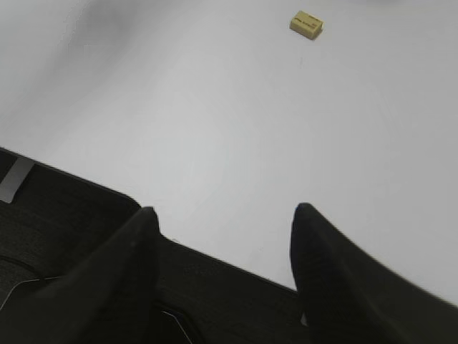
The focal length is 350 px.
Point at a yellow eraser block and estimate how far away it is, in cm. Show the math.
Pixel: (304, 24)
Edges: (292, 18), (319, 31)
Apparent span = √((319 − 292)² + (31 − 18)²) = 30 px
Real span ≈ 3.4 cm
Depth = focal length × real span ÷ apparent span = 350 × 3.4 ÷ 30 = 39.7 cm
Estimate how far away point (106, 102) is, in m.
0.375
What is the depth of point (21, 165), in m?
1.093
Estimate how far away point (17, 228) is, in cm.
102.1
